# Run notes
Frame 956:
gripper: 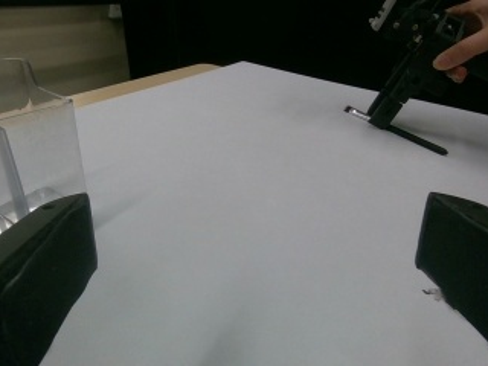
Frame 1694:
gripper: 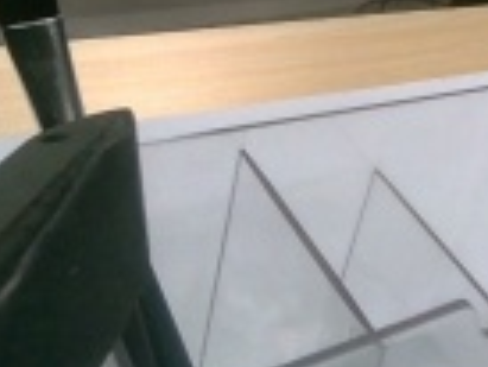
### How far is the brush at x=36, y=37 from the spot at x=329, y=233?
10.0cm

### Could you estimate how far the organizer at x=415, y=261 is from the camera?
19.2cm

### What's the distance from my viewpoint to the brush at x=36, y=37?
13.5cm

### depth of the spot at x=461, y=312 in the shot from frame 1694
14.1cm

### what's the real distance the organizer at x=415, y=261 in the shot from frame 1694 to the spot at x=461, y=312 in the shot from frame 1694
5.2cm

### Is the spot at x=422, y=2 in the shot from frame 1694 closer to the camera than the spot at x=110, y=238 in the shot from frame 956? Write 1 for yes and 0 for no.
0

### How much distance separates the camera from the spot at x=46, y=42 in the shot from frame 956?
143.5cm

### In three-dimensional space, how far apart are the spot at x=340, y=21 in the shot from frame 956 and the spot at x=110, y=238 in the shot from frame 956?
113.4cm

